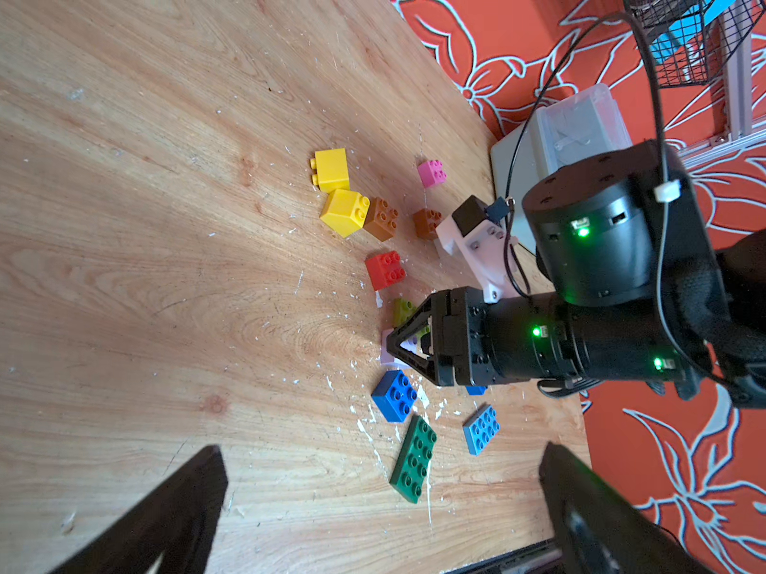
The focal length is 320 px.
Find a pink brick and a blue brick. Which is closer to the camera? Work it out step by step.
Pink brick: pixel (431, 168), depth ≈ 44.5 cm
Blue brick: pixel (392, 395), depth ≈ 29.4 cm
Comparison: 29.4 < 44.5
Answer: blue brick
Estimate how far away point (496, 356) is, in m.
0.242
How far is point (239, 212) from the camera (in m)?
0.251
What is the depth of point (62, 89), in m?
0.191
